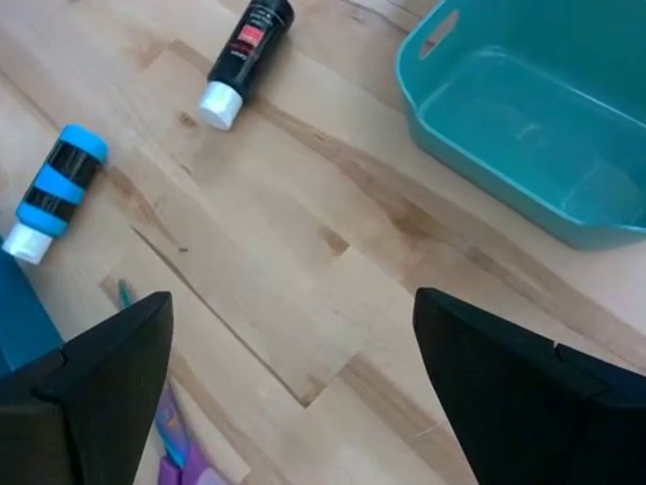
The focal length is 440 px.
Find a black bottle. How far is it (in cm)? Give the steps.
Location: (246, 43)
Edges: (224, 48), (256, 67)
Size in pixels = √((256 - 224)² + (67 - 48)²) = 37 px
Real size ≈ 2.6 cm
Depth = focal length · real size / size in pixels = 440 · 2.6 / 37 = 30.9 cm
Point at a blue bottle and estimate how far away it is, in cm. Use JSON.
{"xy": [54, 193], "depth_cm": 29.9}
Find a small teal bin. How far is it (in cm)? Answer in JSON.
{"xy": [561, 121], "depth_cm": 25.3}
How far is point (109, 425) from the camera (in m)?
0.071
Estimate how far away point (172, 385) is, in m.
0.264
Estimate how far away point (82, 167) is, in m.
0.310
